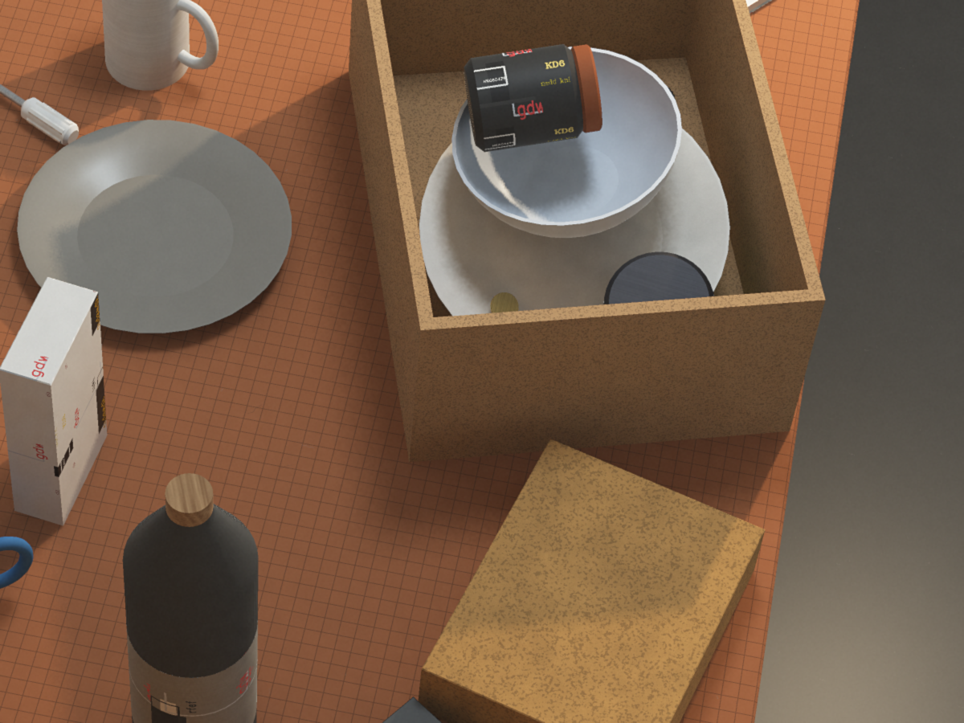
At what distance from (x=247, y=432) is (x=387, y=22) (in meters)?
0.387

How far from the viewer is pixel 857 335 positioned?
3.428 m

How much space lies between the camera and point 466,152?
2286 millimetres

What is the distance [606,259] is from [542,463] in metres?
0.213

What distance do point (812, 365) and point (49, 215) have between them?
130.1cm

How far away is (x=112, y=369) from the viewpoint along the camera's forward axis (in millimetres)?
2260

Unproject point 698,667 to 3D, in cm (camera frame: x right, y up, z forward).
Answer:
(15.5, -21.9, 207.9)

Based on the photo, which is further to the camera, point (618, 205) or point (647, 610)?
point (618, 205)

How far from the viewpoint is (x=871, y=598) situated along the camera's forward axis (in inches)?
126.52

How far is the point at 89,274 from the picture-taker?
230.6 centimetres

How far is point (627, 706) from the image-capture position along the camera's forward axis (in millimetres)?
2048

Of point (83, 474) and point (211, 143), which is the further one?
point (211, 143)

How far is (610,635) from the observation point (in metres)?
2.082

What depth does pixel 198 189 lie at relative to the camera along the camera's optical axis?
2366mm

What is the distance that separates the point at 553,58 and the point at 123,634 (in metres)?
0.548

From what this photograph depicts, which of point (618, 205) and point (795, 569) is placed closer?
point (618, 205)

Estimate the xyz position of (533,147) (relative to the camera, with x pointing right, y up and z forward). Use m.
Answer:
(0.041, 0.172, 2.328)
